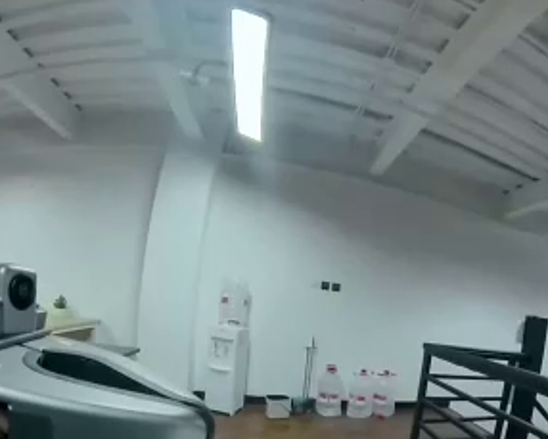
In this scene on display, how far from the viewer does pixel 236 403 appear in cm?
245.9

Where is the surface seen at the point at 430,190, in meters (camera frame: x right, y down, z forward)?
(1.765, -0.433, 3.181)

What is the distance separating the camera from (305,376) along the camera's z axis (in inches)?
106.79

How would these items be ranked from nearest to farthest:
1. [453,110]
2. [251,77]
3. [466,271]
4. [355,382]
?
[251,77] → [453,110] → [355,382] → [466,271]

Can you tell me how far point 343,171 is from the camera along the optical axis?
324.4 centimetres

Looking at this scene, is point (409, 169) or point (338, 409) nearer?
point (338, 409)

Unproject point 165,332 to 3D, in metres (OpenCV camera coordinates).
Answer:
(-1.071, 0.987, 2.694)

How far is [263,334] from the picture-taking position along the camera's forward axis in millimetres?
2849

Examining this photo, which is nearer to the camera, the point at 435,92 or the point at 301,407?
the point at 435,92

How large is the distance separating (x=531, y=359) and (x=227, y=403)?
2803 mm

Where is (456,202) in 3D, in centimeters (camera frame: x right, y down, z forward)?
(213.8, -34.0, 314.6)

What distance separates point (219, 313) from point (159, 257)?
77.1 centimetres

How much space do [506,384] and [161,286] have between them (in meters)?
3.220

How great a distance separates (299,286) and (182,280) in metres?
1.138

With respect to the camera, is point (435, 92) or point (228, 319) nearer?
point (435, 92)

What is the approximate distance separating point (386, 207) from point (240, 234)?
1.590 meters

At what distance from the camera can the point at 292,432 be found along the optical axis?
6.855 ft

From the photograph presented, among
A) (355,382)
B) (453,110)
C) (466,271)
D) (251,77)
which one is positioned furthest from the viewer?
(466,271)

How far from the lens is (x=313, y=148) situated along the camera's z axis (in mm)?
3314

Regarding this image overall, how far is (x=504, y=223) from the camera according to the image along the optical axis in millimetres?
3098

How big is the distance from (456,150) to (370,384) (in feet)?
8.874

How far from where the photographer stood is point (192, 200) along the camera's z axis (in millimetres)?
3023

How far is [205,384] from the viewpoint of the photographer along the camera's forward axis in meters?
2.516
